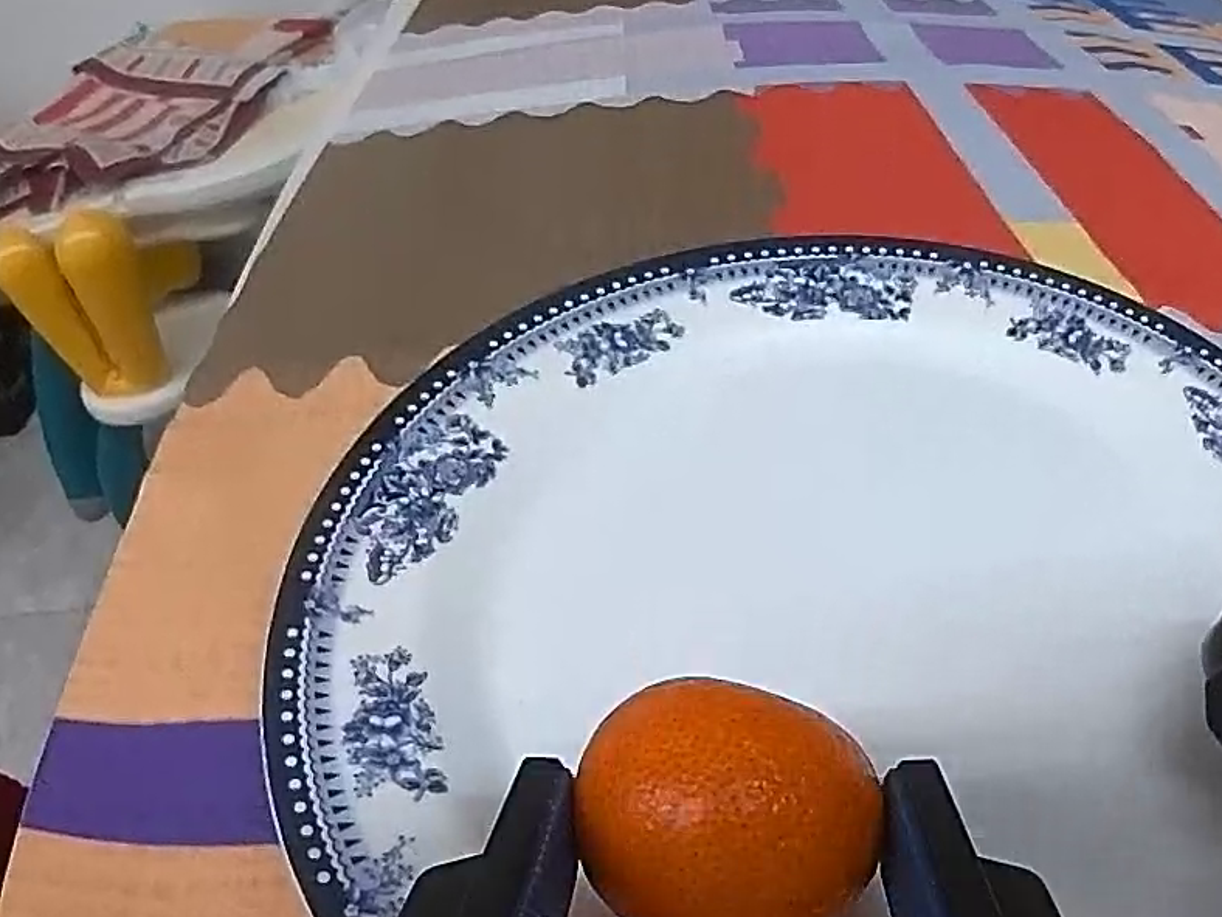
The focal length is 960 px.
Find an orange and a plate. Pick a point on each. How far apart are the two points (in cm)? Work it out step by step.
Orange: at (724, 807), depth ≈ 10.3 cm
Plate: at (949, 500), depth ≈ 18.6 cm
Difference in the image plane ≈ 5.8 cm
Depth difference = 18.6 - 10.3 = 8.3 cm
Straight-line distance = sqrt(difference in the image plane^2 + depth difference^2) = sqrt(5.8^2 + 8.3^2) = 10.1 cm
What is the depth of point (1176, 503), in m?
0.183
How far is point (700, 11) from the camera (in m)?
0.434
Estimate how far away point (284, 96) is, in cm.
101.6
